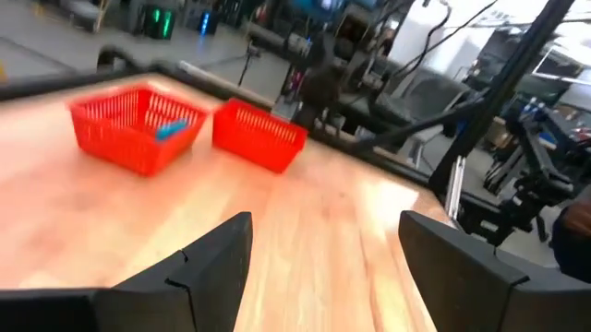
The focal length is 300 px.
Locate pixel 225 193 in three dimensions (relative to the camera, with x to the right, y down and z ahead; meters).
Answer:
(-0.093, 0.031, 0.387)

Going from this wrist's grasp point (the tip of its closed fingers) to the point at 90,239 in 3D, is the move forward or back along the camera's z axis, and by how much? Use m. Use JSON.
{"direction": "forward", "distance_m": 0.142}

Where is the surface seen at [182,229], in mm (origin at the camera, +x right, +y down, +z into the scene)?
(-117, 61, 303)

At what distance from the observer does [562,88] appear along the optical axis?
484.7 cm

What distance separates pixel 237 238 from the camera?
8.6 cm

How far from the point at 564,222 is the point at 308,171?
0.562 m

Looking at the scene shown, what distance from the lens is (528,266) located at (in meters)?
0.064

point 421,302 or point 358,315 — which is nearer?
point 358,315

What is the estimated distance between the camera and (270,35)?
109.4 centimetres

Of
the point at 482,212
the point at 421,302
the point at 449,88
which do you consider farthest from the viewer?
the point at 449,88

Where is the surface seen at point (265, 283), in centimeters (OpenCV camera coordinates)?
(-3.1, 11.0, 28.6)

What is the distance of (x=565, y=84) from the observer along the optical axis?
189.71 inches

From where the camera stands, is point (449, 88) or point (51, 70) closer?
point (449, 88)

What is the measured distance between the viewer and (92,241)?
251 mm

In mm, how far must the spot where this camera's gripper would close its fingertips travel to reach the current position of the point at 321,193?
386

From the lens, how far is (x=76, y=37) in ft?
10.230

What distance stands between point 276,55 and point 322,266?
931 millimetres

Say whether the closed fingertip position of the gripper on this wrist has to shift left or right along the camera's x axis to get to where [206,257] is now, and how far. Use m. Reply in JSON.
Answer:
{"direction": "left", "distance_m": 0.032}

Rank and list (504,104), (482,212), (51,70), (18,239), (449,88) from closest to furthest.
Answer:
(18,239)
(504,104)
(482,212)
(449,88)
(51,70)

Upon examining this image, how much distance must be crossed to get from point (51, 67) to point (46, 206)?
2765 millimetres

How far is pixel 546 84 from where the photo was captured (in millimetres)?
5055

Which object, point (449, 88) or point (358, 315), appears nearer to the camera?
point (358, 315)

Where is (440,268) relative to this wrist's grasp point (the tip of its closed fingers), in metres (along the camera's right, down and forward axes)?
(0.029, 0.008, -0.028)

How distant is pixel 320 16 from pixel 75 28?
356.2 cm

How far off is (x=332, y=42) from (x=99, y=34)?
410.5 centimetres

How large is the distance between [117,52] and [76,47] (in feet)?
9.976

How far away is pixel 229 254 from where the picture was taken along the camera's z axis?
8.0cm
